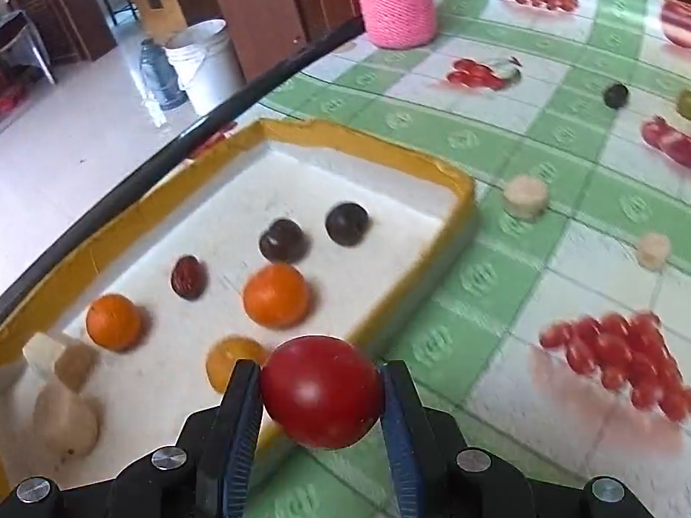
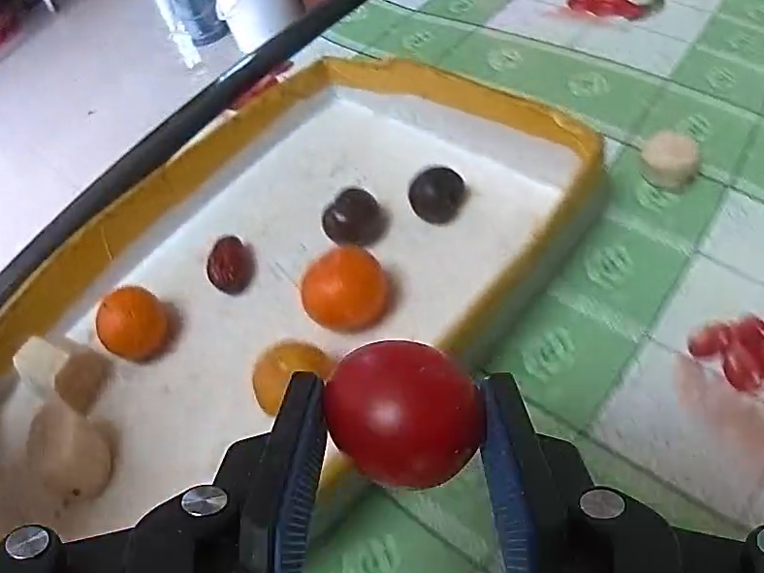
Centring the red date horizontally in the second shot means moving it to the right.
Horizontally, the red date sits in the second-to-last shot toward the left.
